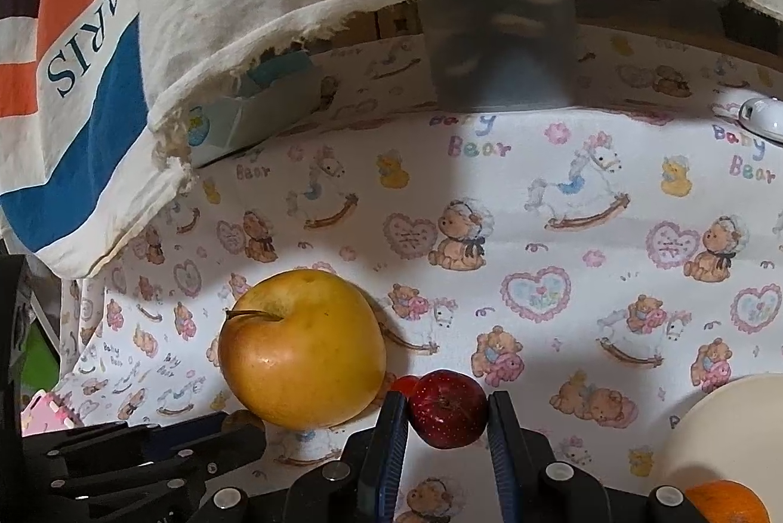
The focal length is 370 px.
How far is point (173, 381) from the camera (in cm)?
23.8
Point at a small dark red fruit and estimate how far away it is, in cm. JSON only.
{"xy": [447, 409], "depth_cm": 11.4}
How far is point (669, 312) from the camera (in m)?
0.17
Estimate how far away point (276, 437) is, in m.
0.19
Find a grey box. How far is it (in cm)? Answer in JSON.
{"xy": [501, 47], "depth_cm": 13.6}
